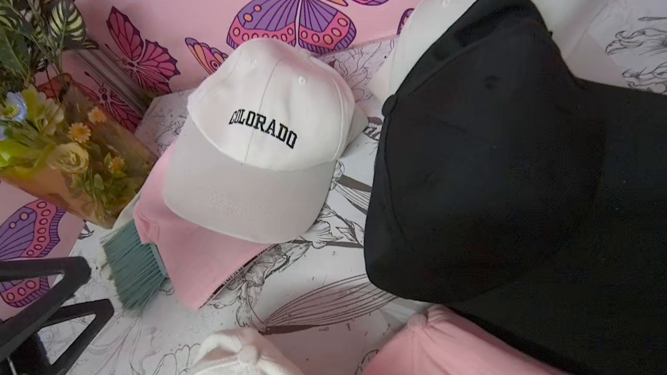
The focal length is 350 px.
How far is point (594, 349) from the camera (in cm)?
19.5
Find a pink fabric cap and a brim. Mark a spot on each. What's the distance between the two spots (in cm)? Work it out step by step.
Pink fabric cap: pixel (202, 256), depth ≈ 36.6 cm
Brim: pixel (254, 204), depth ≈ 34.8 cm
Offset in the image plane ≈ 7.6 cm
Depth offset = 36.6 - 34.8 = 1.8 cm
Distance = √(offset in the image plane² + depth offset²) = √(7.6² + 1.8²) = 7.8 cm
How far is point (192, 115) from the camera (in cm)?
38.8
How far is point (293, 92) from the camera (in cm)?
33.9
